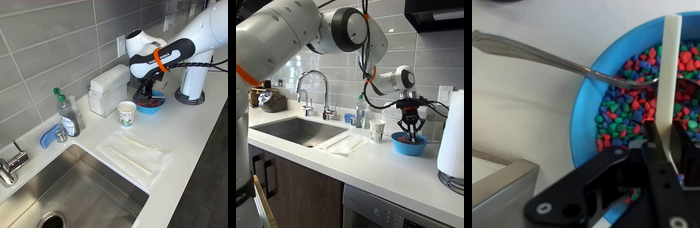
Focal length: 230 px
i need the depth for the counter near column 509, row 129
Report lengths in centimetres. Digits only.
=> 28.0
i need the depth for pixel column 554, row 214
Report lengths in centimetres. Digits only.
=> 8.3
i need the depth for pixel column 473, row 188
Report lengths in centimetres. Digits only.
=> 21.1
i need the depth for pixel column 631, row 59
Report lengths in centimetres. Digits only.
=> 18.1
i need the depth for pixel column 493, row 190
Report lengths in centimetres. Digits only.
=> 21.3
i need the depth for pixel column 674, row 211
Report lengths in centimetres. Digits only.
=> 7.0
